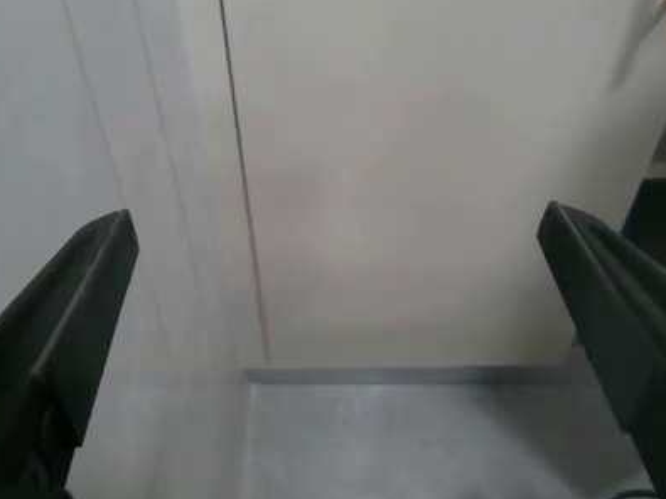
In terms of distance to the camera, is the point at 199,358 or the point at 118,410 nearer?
the point at 118,410

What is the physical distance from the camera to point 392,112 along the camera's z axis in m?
0.536

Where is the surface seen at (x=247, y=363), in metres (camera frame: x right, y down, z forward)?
(-0.125, 0.162, 0.777)

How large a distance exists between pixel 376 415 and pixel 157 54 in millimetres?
598

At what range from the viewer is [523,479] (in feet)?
2.477

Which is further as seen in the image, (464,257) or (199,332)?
(464,257)

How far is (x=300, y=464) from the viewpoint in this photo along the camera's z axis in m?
0.752

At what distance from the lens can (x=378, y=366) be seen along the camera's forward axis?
0.803 metres

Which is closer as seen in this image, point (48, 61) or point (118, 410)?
point (48, 61)

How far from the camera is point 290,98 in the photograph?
20.32 inches

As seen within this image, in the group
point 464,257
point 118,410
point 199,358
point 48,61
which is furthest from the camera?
point 464,257

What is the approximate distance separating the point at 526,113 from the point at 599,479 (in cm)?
52.5

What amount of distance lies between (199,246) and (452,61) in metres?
0.293

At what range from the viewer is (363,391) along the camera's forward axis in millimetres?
836

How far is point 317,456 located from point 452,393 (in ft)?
0.754

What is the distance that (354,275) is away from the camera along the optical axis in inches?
26.30

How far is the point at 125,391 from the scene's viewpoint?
334 millimetres

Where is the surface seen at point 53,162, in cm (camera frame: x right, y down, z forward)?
(-12.7, -3.9, 23.9)

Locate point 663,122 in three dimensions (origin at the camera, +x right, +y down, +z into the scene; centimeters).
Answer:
(33.5, -13.0, 57.2)

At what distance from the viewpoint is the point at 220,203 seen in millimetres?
588

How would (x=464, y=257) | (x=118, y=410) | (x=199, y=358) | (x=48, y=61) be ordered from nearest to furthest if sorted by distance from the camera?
(x=48, y=61) → (x=118, y=410) → (x=199, y=358) → (x=464, y=257)

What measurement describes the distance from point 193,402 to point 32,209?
30.9cm

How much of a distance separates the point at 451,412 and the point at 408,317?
0.190m
